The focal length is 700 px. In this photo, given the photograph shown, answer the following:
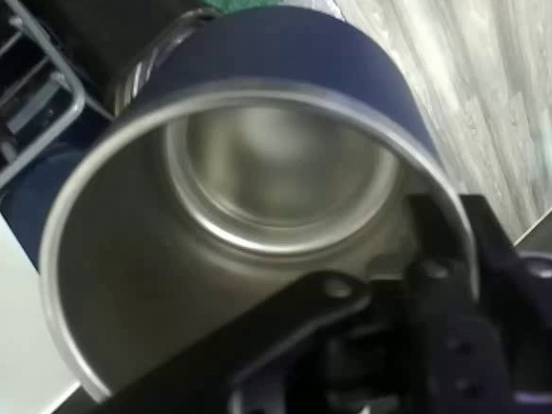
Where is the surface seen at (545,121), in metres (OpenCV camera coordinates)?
(1.380, -0.439, 3.460)

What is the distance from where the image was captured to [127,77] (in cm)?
28.0

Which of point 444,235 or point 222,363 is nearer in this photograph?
point 222,363

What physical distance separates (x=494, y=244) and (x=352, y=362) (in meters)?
0.040

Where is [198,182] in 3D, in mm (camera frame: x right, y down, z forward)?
(-23, -8, 214)

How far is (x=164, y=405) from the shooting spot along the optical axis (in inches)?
3.73

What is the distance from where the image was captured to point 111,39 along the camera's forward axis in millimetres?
287

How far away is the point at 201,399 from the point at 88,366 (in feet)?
0.236

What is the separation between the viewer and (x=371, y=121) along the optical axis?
5.13 inches

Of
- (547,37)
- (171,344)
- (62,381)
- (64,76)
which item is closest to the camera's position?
(171,344)

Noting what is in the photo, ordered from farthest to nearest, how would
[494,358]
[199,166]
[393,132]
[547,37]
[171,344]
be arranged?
1. [547,37]
2. [199,166]
3. [171,344]
4. [393,132]
5. [494,358]

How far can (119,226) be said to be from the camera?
0.601ft

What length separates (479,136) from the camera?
3104mm

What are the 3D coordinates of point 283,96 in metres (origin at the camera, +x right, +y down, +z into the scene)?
(0.001, -0.020, 0.128)

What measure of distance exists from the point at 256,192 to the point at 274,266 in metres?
0.024

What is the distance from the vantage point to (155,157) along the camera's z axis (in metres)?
0.200

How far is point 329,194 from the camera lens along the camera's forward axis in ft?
0.729

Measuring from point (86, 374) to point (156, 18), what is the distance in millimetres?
168

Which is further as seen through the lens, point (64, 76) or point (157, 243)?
point (64, 76)

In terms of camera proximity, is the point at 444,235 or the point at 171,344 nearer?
the point at 444,235

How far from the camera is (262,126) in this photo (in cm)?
21.5

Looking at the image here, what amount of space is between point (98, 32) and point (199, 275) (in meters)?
0.137

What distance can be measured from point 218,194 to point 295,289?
3.93 inches
